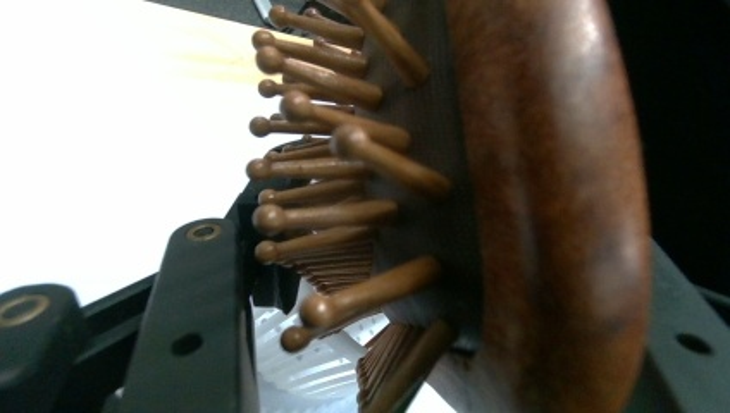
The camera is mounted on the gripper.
Q: So which is further, point (x=52, y=80) or point (x=186, y=18)?
A: point (x=186, y=18)
Q: Estimate the distance from the camera to point (x=135, y=152). Round it.
A: 8 in
Q: Is point (x=93, y=197) or is point (x=66, y=50) the farther one from the camera?
A: point (x=66, y=50)
Q: How far is point (x=64, y=133) from me, looking through this camera? Round it.
A: 7 in
Q: how far is point (x=66, y=50) from point (x=186, y=18) in real life
Round it.
A: 4 in
